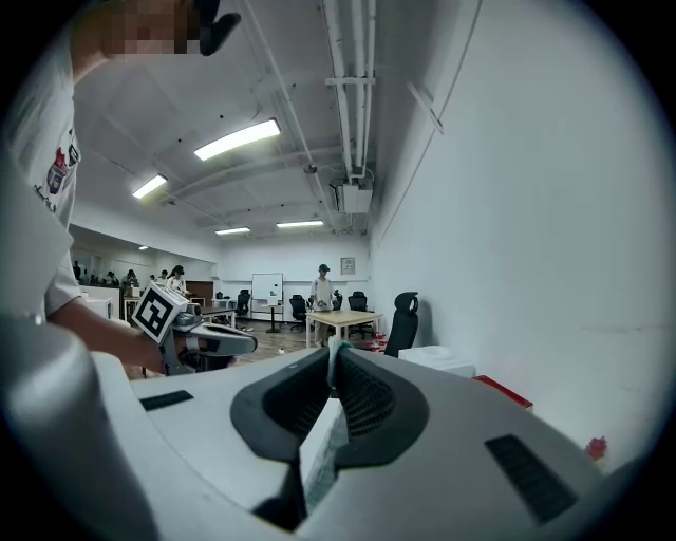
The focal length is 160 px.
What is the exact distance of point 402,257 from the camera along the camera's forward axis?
1.75 meters

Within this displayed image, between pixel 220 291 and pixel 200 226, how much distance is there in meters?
2.48

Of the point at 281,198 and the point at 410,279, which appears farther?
the point at 281,198

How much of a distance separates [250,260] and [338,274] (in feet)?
10.66

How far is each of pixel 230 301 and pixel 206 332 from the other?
613.9cm

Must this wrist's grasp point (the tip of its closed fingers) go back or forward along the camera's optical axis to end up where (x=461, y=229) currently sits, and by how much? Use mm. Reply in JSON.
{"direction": "forward", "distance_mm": 585}

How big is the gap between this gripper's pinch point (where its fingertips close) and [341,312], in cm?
313.3

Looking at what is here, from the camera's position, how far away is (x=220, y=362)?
0.735ft

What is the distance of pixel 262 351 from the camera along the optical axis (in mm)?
2785

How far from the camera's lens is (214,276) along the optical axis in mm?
5183

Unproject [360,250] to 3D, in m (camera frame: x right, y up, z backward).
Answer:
(0.864, 0.597, -5.393)

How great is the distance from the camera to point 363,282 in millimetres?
5251

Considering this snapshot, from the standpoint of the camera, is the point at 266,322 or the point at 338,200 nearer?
the point at 338,200

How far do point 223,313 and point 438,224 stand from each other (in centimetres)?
343.4

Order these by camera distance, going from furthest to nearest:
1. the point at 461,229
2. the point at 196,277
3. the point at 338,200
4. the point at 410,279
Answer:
the point at 196,277 > the point at 338,200 > the point at 410,279 > the point at 461,229

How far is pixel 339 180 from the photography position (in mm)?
2694

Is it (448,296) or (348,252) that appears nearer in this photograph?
(448,296)

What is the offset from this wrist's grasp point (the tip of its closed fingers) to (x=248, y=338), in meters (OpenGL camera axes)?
(-0.129, -0.057, -0.115)

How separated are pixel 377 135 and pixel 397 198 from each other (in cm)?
121.4

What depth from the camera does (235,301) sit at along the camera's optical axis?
5.11 metres

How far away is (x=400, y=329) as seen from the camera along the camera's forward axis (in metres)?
1.16

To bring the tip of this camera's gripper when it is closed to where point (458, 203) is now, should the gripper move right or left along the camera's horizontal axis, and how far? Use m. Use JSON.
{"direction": "right", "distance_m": 0.655}

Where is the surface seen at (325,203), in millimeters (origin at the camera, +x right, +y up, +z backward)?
(-217, 1469, -3452)

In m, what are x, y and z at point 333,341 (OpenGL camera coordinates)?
(-0.002, -0.053, -0.108)

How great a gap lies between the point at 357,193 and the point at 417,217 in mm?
1779

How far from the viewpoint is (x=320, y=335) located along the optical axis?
10.462ft

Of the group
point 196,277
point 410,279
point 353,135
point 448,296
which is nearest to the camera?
point 448,296
